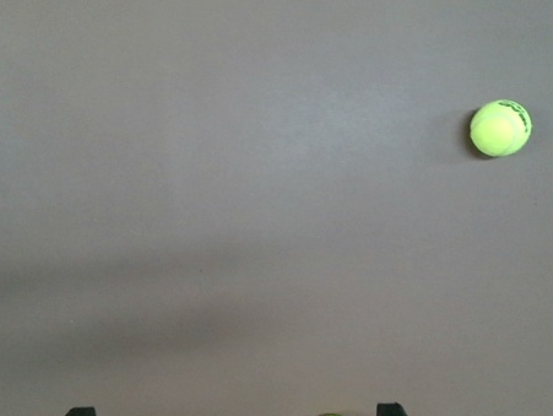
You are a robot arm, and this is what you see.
Please report the distance between the lens and the spot at pixel [514, 366]. (in centimeters) Format: JSON Answer: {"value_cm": 63.9}
Please determine how far apart the spot at pixel [514, 366] and the spot at pixel [117, 226] are. (in centimeters) Format: JSON Answer: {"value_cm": 56.9}
Checking: how far is the spot at pixel [117, 226] from my camera right now? (in centimeters) Format: JSON Answer: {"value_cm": 61.8}
I'd like the distance from the camera to the spot at pixel [251, 106]. (in centimeters) Format: JSON Answer: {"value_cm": 61.0}
The spot at pixel [381, 318] is how far from the camera? (in centimeters) Format: JSON Answer: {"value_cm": 63.1}
